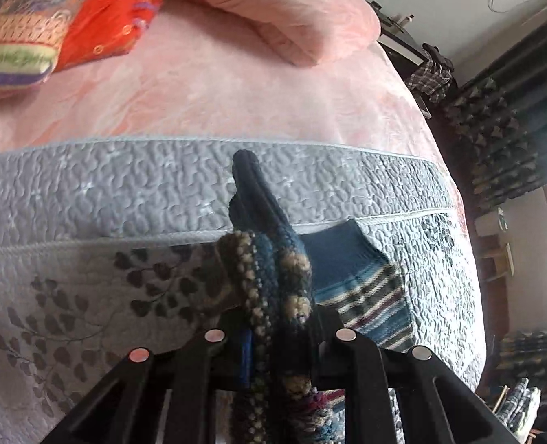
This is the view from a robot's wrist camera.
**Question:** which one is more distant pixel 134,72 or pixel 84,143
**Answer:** Pixel 134,72

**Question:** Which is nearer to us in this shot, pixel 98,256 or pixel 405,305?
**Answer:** Pixel 98,256

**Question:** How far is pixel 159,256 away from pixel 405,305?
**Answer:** 392 millimetres

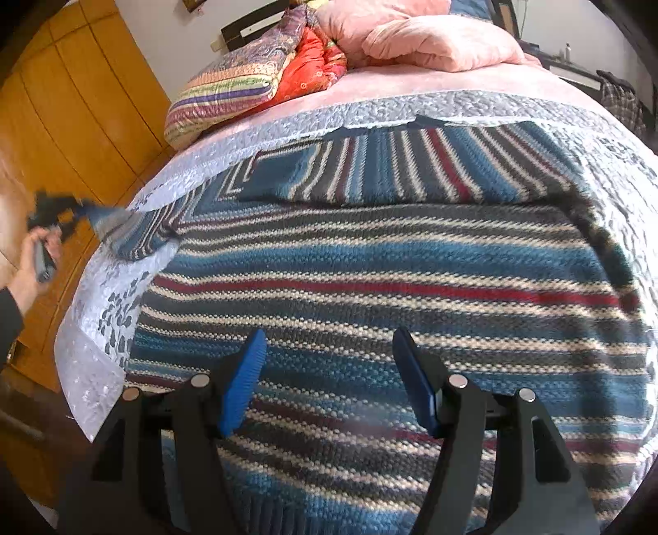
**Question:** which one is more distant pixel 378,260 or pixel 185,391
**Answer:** Pixel 378,260

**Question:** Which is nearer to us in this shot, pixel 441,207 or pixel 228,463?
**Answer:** Pixel 228,463

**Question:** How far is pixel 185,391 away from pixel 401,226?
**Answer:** 202 millimetres

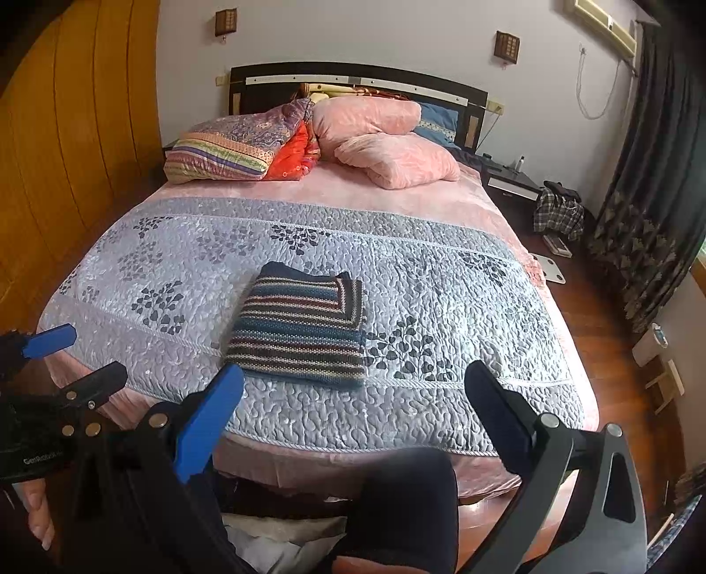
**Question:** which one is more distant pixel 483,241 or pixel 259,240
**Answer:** Pixel 483,241

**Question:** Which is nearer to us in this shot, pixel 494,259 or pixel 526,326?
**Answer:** Pixel 526,326

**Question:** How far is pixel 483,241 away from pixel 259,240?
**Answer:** 775 millimetres

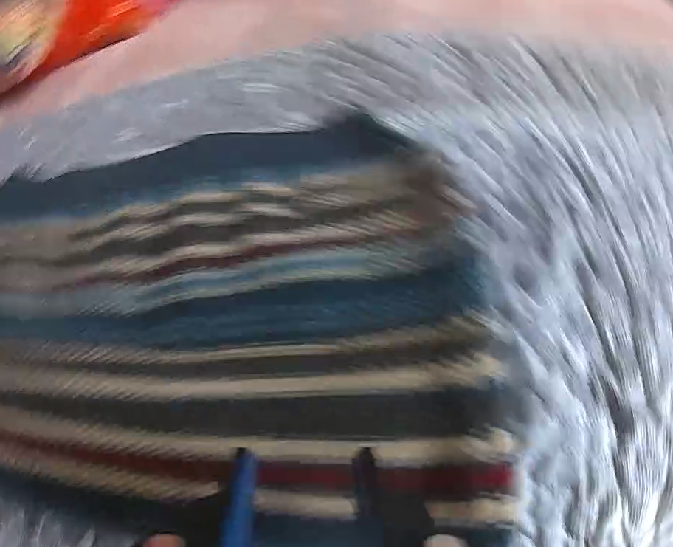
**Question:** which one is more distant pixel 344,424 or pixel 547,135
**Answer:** Pixel 547,135

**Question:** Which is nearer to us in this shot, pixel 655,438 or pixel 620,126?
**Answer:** Pixel 655,438

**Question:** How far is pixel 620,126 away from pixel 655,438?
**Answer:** 252 millimetres

